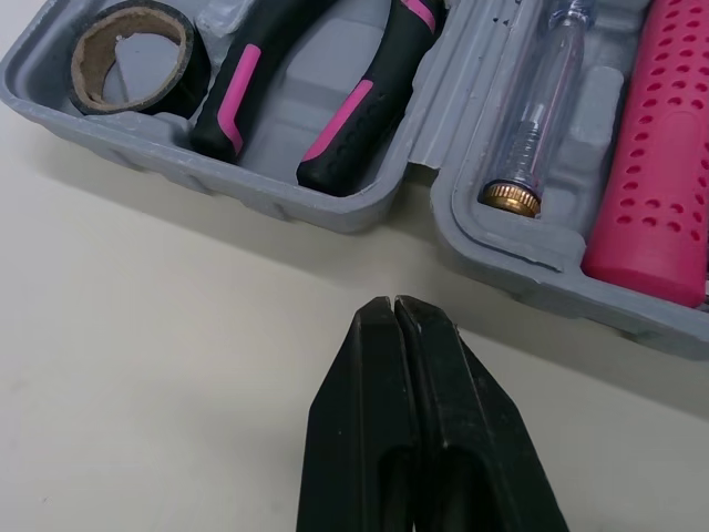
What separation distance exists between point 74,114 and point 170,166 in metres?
0.041

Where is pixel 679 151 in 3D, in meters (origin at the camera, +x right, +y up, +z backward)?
(0.073, 0.026, -0.097)

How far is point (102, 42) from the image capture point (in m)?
0.132

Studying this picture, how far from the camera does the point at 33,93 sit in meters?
0.121

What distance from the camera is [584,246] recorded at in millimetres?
92

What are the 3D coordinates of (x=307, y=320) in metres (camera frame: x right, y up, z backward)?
(-0.012, -0.013, -0.108)

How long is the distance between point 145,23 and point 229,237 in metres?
0.076

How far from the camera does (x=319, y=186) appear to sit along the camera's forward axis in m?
0.104

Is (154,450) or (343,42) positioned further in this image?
(343,42)

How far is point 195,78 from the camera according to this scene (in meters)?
0.126

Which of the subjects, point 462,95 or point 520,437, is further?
point 462,95

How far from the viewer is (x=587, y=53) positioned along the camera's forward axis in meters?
0.120

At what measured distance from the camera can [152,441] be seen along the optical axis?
10.2 cm

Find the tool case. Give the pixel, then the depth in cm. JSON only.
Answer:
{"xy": [278, 200], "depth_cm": 10.3}

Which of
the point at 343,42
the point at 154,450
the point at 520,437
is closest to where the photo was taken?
the point at 520,437

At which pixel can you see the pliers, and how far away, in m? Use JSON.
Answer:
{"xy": [361, 124], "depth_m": 0.107}

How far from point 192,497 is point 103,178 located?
0.302 ft

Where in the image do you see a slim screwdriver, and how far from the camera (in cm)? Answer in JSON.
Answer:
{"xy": [538, 122], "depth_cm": 10.9}

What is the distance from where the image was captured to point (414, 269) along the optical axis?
11.1 cm

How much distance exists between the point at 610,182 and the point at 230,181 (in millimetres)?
91

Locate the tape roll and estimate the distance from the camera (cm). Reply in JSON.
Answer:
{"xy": [131, 58], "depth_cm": 13.1}
